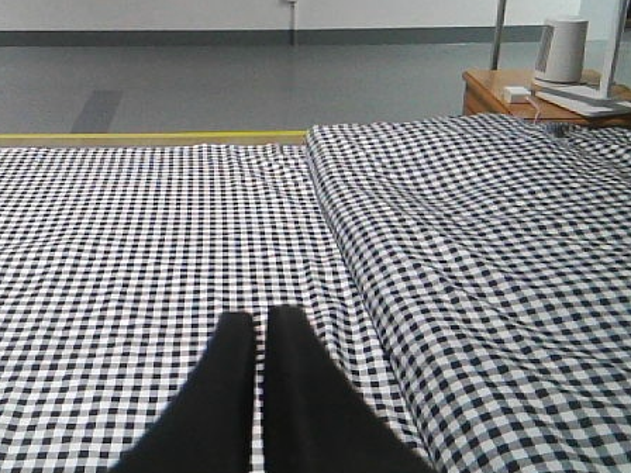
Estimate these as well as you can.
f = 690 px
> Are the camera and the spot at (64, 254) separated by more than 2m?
no
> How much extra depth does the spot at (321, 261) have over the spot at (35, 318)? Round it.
0.17m
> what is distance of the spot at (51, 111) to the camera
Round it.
3.34m
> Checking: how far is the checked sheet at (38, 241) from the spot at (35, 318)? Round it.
0.22m
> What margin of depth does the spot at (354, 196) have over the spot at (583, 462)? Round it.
0.51m
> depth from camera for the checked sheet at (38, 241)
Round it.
1.08m
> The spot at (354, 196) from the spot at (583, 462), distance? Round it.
0.59m
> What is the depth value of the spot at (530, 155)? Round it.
1.25m
